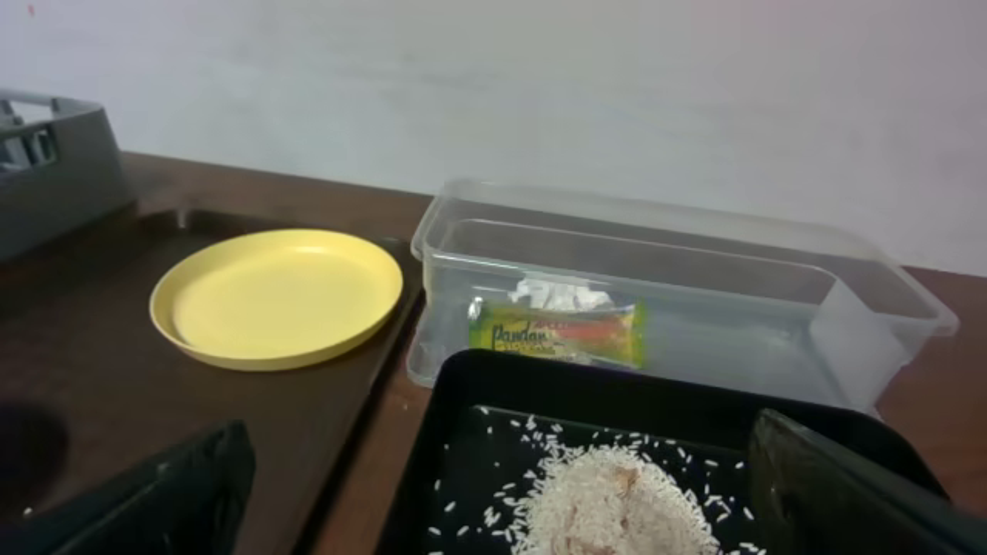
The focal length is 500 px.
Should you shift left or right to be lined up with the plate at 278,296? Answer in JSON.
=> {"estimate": "left"}
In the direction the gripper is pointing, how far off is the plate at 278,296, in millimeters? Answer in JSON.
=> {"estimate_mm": 286}
